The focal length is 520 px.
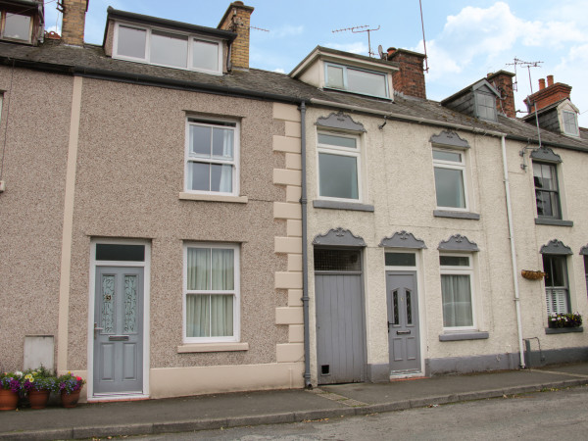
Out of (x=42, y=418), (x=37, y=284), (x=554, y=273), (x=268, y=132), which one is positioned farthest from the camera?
(x=554, y=273)

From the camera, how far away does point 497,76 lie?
56.6 feet

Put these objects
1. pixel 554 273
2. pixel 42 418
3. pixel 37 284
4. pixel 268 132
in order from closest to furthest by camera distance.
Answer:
pixel 42 418
pixel 37 284
pixel 268 132
pixel 554 273

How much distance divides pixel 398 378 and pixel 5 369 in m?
7.53

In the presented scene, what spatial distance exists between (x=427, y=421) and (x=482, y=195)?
7038mm

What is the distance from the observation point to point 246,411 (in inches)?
313

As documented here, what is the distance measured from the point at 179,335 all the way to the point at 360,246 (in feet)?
13.9

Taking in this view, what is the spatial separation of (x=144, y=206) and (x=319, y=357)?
457cm

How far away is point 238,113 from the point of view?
10680mm

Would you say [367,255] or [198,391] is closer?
[198,391]

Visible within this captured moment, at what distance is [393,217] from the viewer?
38.5 feet

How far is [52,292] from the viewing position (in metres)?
8.78

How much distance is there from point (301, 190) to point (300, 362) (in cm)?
344

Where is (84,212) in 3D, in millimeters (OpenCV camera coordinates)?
(-3691, -147, 9203)

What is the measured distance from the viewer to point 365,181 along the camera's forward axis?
38.4 feet

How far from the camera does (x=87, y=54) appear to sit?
36.2 feet

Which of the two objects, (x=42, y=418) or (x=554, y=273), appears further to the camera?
(x=554, y=273)

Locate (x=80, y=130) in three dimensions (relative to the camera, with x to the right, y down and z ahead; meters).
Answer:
(-3.86, -1.62, 9.45)

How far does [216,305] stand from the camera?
10023 millimetres

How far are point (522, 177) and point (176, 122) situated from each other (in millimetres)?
9045

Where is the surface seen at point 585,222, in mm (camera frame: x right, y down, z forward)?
(8081, 68, 14461)

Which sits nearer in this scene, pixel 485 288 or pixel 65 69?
pixel 65 69

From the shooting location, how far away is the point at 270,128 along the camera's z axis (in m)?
10.9
